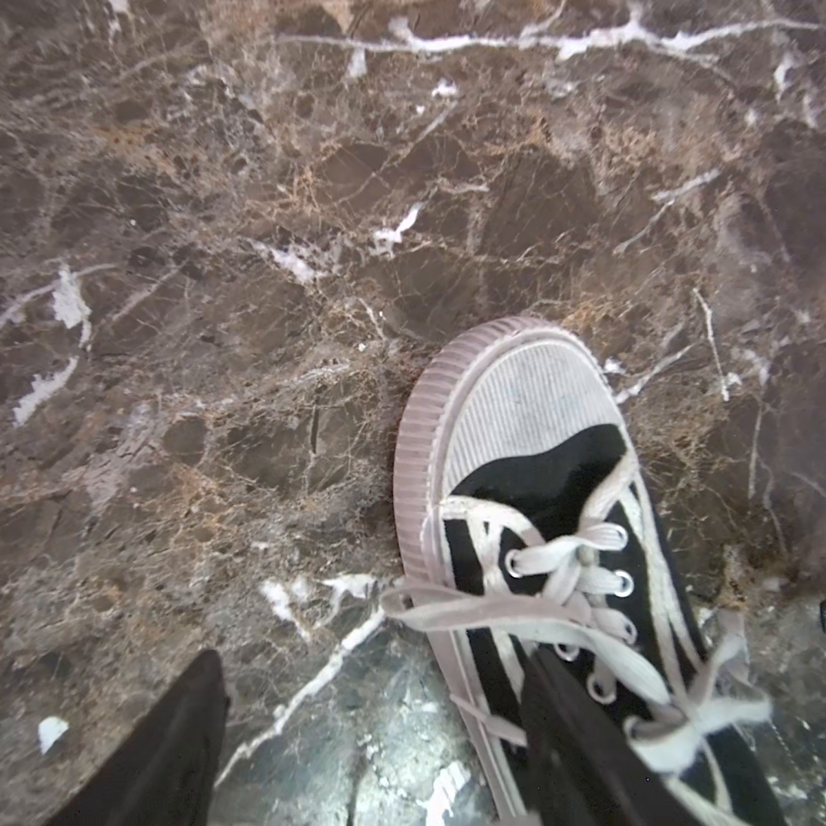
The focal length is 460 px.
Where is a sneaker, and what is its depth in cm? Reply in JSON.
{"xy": [537, 560], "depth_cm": 15.5}
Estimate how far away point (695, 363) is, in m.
0.231
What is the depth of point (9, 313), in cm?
16.9
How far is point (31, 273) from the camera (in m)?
0.172
